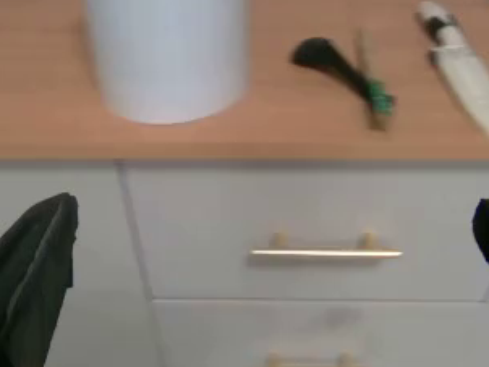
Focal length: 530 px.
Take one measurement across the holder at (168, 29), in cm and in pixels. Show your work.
Actual span ≈ 11.9 cm
Edges: (89, 29), (246, 29)
Span in the image = 246 - 89 = 157 px
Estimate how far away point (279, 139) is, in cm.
40.5
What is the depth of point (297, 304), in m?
0.558
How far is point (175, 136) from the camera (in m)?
0.404
